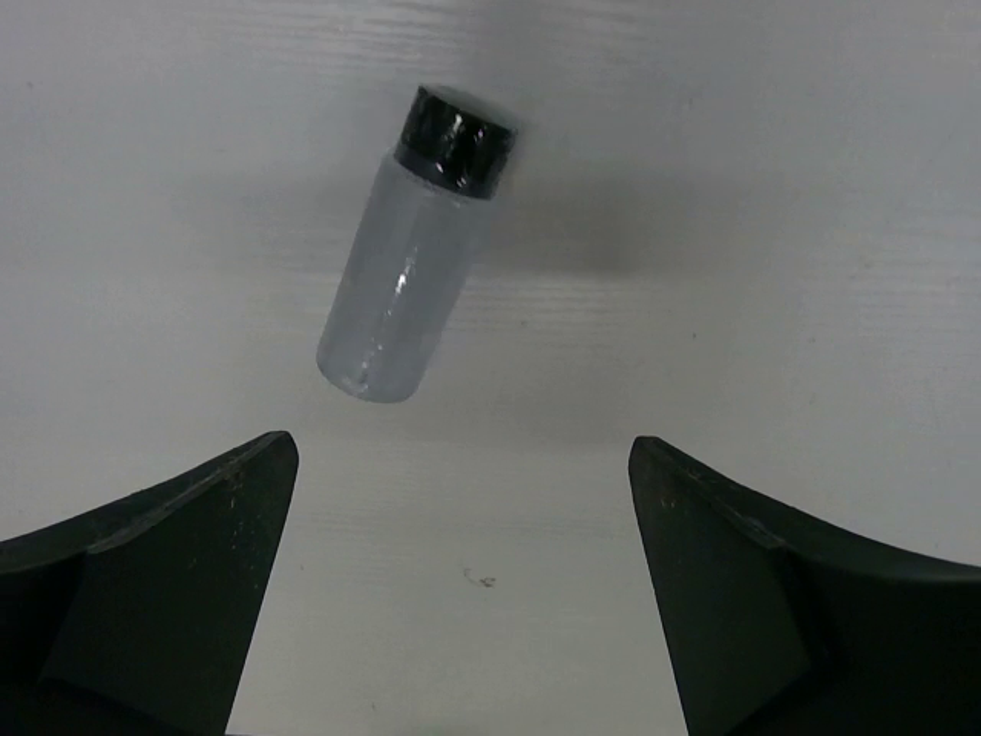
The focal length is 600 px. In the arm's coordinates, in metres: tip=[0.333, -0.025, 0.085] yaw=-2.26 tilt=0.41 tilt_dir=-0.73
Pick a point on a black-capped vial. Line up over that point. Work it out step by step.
Black-capped vial: pixel (426, 213)
Spot straight below the gripper: (466, 335)
Error right in the picture ≈ -0.010 m
Error up in the picture ≈ 0.049 m
Picture right, in the arm's axes = (cos(yaw), sin(yaw)) = (cos(-2.26), sin(-2.26)) = (-0.636, -0.772)
Picture up, in the arm's axes = (-sin(yaw), cos(yaw)) = (0.772, -0.636)
Move = error right * picture right + error up * picture up = -0.010 * (-0.636, -0.772) + 0.049 * (0.772, -0.636) = (0.044, -0.023) m
New position = tip + move = (0.333, -0.025) + (0.044, -0.023) = (0.377, -0.048) m
Distance to move = sqrt(0.044^2 + (-0.023)^2) = 0.050 m
Lined up to begin with (within 0.02 m)? 0.050 >= 0.02, so no
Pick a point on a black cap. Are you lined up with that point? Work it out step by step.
Black cap: pixel (454, 144)
Spot straight below the gripper: (466, 335)
Error right in the picture ≈ -0.002 m
Error up in the picture ≈ 0.067 m
Picture right, in the arm's axes = (cos(yaw), sin(yaw)) = (cos(-2.26), sin(-2.26)) = (-0.636, -0.772)
Picture up, in the arm's axes = (-sin(yaw), cos(yaw)) = (0.772, -0.636)
Move = error right * picture right + error up * picture up = -0.002 * (-0.636, -0.772) + 0.067 * (0.772, -0.636) = (0.053, -0.041) m
New position = tip + move = (0.333, -0.025) + (0.053, -0.041) = (0.386, -0.066) m
Distance to move = sqrt(0.053^2 + (-0.041)^2) = 0.067 m
Lined up (within 0.02 m)? 0.067 >= 0.02, so no
